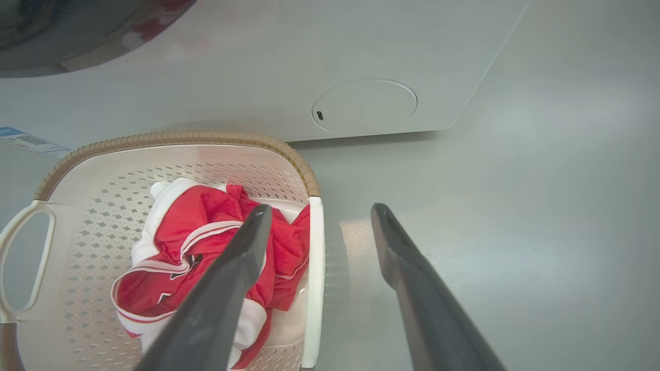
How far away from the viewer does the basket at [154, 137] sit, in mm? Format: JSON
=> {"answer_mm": 239}
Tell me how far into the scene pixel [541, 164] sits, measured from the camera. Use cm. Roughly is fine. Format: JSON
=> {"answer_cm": 30}
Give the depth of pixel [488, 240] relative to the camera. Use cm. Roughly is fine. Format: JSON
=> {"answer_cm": 30}
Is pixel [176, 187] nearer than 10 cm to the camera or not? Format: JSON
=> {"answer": false}
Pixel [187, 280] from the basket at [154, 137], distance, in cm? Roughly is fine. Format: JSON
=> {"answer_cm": 14}
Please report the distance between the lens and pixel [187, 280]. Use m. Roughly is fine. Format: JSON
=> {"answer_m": 0.25}
